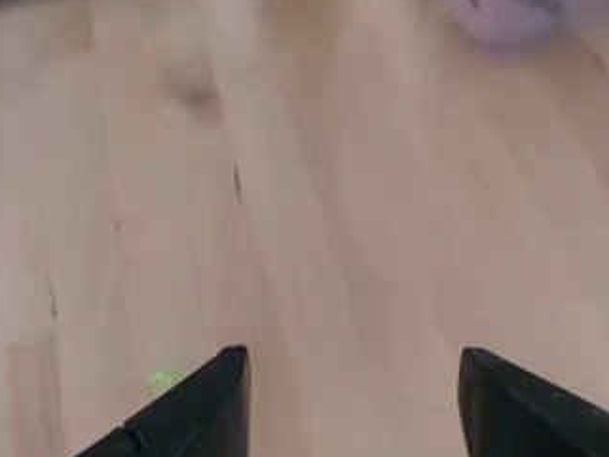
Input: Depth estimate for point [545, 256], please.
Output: ~39.0 centimetres
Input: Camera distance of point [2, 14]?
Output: ~57.9 centimetres
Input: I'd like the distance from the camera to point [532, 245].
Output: ~39.5 centimetres
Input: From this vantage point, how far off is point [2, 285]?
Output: ~41.9 centimetres
